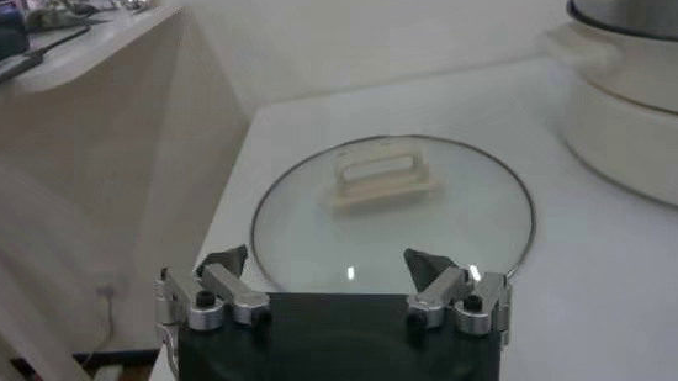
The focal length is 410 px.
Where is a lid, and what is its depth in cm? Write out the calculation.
Position in the image: (382, 195)
Edges: (255, 214), (533, 214)
Span in the image = 533 - 255 = 278 px
Actual span: about 27.8 cm
Distance = focal length * actual span / span in the image = 410 * 27.8 / 278 = 41.0 cm
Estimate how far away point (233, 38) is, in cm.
65.9
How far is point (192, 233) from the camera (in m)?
0.890
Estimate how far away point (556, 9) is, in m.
0.608
